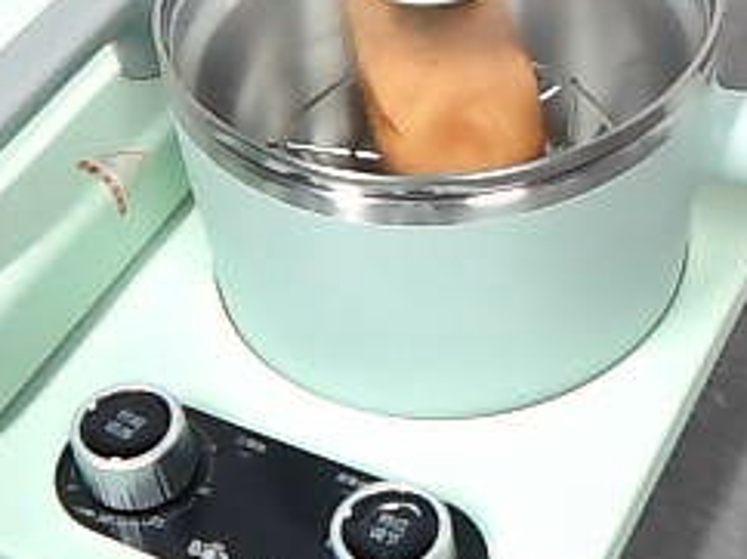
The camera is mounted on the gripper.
> Suppose the arm on whichever side of the frame is closer handles the knob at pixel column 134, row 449. Is that the right-side arm?
no
> Would tapping the knob from the right move it closer to the middle of the image?
no
